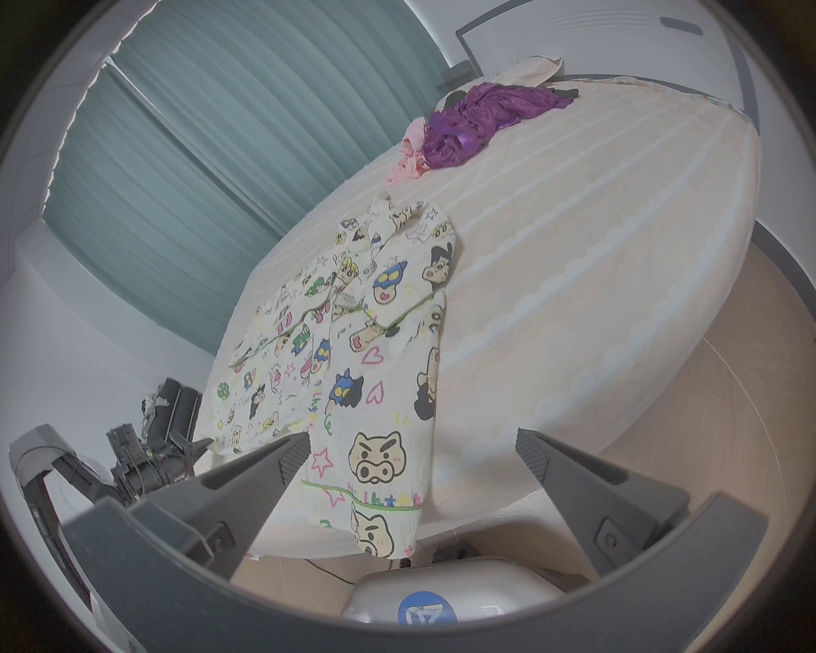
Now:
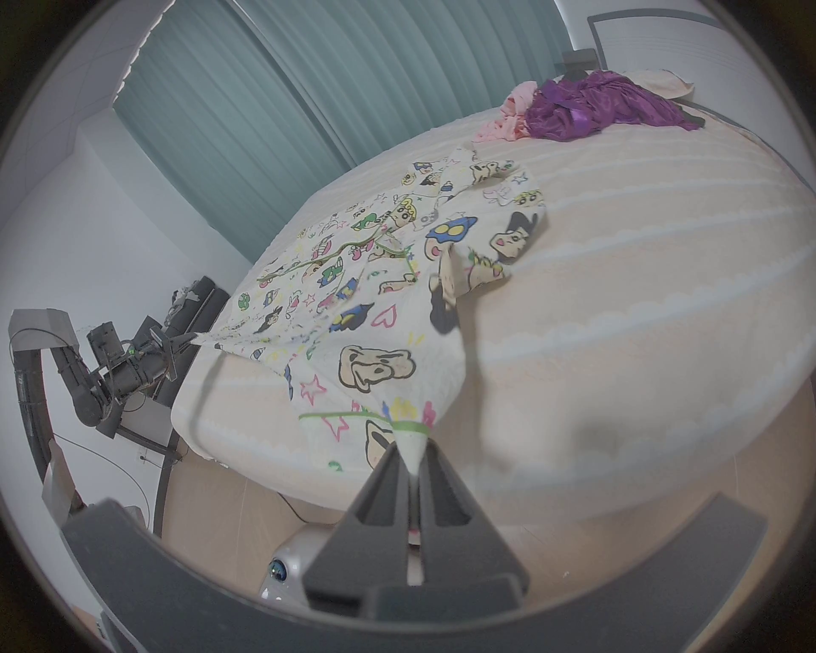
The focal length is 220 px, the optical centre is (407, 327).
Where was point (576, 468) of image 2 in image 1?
[544, 411]
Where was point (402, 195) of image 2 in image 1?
[340, 254]
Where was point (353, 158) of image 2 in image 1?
[281, 226]
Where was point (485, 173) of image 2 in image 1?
[403, 218]
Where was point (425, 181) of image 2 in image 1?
[355, 237]
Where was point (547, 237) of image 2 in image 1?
[464, 257]
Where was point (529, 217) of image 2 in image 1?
[445, 247]
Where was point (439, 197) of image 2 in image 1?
[372, 249]
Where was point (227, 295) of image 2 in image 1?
[196, 391]
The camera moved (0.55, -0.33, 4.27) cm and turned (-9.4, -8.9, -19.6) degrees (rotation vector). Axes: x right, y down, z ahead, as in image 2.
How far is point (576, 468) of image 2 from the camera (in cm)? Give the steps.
Match in image 1: (544, 411)
Lens distortion: too large to triangulate
Estimated depth ≈ 8.2 cm
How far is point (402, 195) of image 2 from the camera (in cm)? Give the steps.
Match in image 1: (340, 254)
Lens distortion: too large to triangulate
Estimated depth ≈ 38.2 cm
